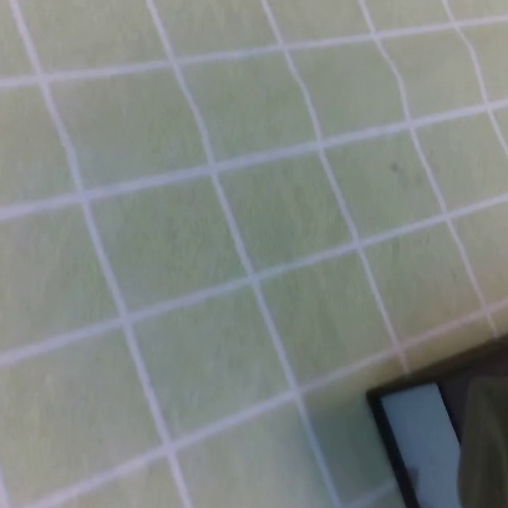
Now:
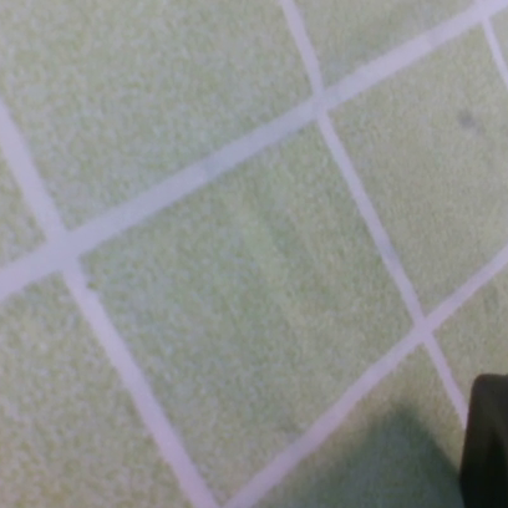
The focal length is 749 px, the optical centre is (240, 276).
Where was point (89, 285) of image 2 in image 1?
[219, 183]
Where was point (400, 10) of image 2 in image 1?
[365, 117]
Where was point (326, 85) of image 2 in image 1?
[324, 139]
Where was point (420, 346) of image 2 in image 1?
[353, 250]
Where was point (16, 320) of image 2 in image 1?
[194, 186]
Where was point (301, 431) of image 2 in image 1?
[291, 260]
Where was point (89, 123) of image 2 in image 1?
[227, 133]
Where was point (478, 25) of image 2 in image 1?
[407, 130]
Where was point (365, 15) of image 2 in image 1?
[347, 116]
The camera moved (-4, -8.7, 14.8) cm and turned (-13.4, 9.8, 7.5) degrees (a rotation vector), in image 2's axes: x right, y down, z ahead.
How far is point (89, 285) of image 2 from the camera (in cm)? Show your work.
Match in image 1: (219, 183)
Lens distortion: small
With the camera's turn undone = (219, 183) rotated by (13.4, -9.8, -7.5) degrees = (58, 5)
Parallax in y = 5 − 285 = -280 px
Pixels from centre = 5 − 276 = -271 px
Depth = (focal length × move down − pixels from centre × move ahead) / parallax = (749 × (-8.7) − (-271) × 14.8) / (-280) = (-6516.3 − (-4010.8)) / (-280) = -2505.5 / (-280) = 8.9 cm
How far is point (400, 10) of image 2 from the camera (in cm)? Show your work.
Match in image 1: (365, 117)
Lens distortion: small
With the camera's turn undone = (365, 117) rotated by (13.4, -9.8, -7.5) degrees = (205, -84)
Parallax in x = 205 − 400 = -195 px
Pixels from centre = 205 − 240 = -35 px
Depth = (focal length × move right − pixels from centre × move ahead) / parallax = (749 × (-4) − (-35) × 14.8) / (-195) = (-2996 − (-518)) / (-195) = -2478 / (-195) = 12.7 cm
